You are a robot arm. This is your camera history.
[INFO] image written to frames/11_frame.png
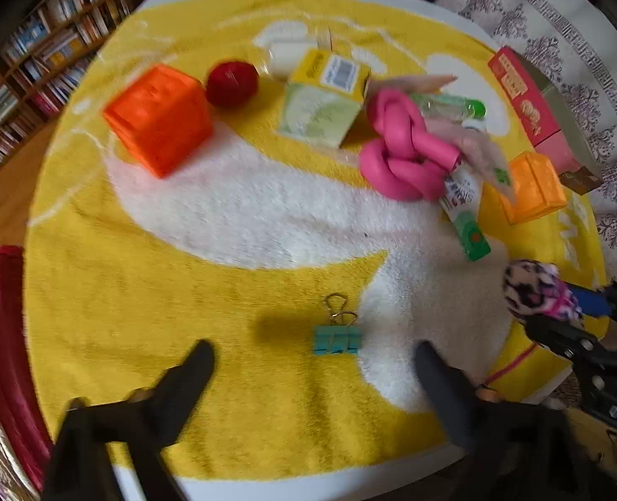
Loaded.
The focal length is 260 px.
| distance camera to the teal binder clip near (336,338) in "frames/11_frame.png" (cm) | 13.8 |
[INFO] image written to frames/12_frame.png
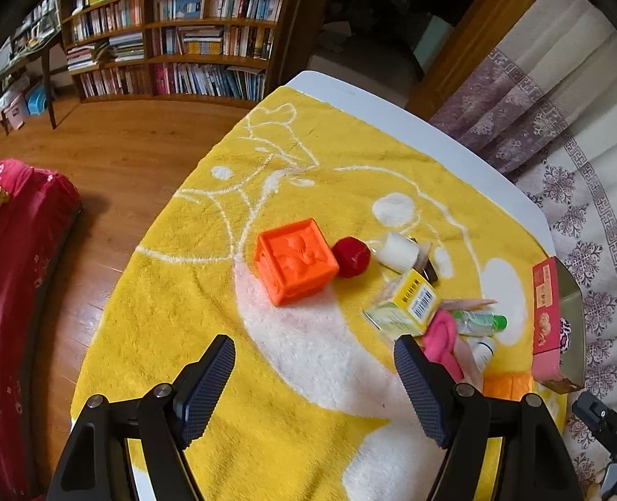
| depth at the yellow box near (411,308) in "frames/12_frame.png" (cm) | 20.6 |
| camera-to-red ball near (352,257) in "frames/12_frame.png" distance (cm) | 23.7 |
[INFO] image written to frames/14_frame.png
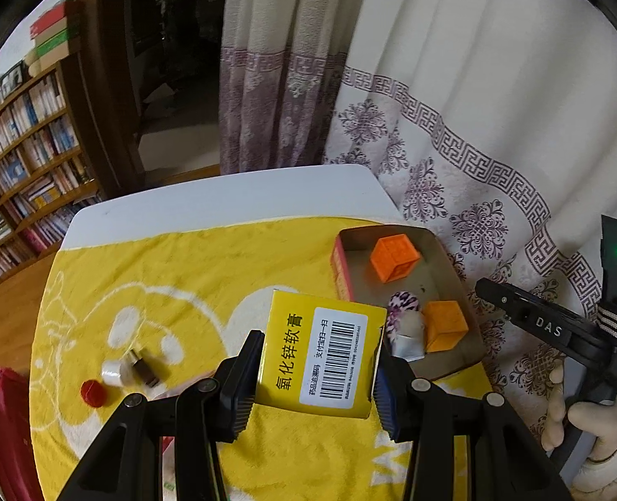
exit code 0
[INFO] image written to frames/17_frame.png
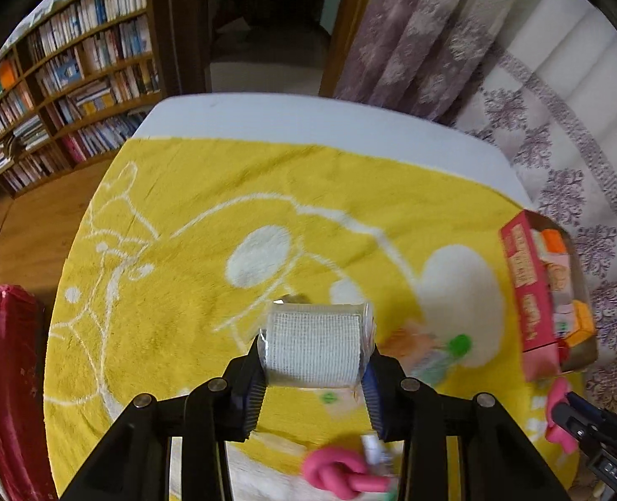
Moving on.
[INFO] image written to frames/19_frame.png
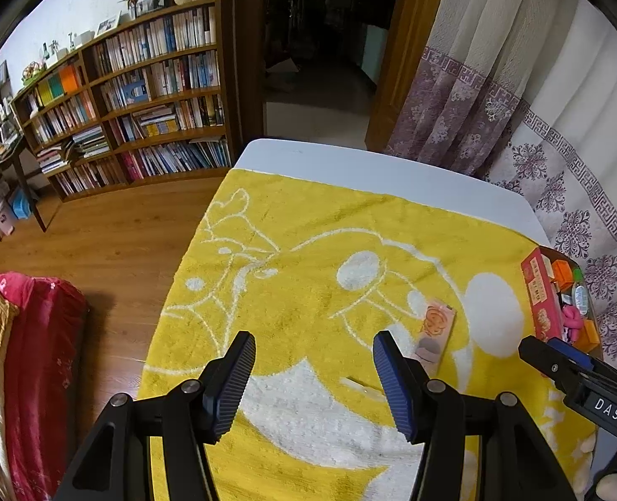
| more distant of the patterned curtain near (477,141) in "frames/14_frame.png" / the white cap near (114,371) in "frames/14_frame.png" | patterned curtain |
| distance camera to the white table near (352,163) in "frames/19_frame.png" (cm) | 52.4 |
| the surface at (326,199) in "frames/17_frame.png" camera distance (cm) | 29.4 |
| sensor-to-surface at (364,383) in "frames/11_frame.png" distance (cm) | 13.8 |
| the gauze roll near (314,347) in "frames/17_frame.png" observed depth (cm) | 9.0 |
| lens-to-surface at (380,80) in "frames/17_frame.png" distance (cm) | 51.3 |
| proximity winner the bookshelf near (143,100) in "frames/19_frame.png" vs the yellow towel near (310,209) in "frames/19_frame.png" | yellow towel |
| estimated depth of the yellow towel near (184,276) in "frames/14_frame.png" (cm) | 37.7 |
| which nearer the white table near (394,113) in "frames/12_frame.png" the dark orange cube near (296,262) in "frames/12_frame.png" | dark orange cube |
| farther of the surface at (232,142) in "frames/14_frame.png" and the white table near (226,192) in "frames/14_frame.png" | surface at (232,142) in "frames/14_frame.png" |
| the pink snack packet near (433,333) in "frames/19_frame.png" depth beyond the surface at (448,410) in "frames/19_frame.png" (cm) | 22.8 |
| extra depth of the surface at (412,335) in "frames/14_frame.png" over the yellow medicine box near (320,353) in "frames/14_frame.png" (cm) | 21.6 |
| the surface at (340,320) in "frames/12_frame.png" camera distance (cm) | 24.1 |
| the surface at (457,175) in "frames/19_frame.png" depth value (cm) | 55.4 |
